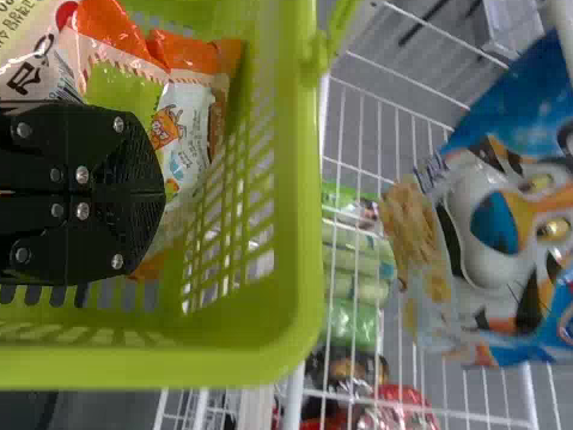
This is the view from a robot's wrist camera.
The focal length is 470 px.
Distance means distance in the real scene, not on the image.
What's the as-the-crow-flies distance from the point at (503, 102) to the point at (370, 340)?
40.1cm
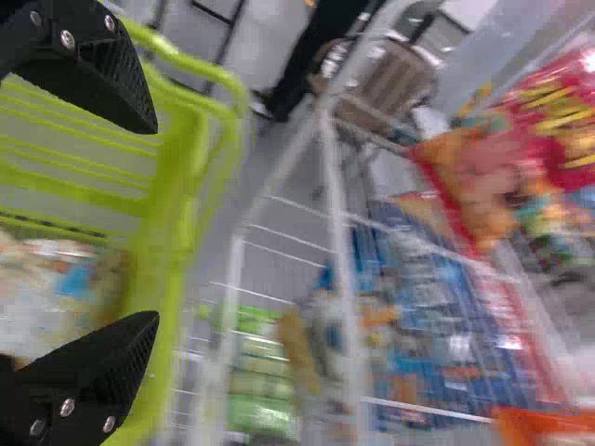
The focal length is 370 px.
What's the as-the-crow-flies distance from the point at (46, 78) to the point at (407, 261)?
39.7cm
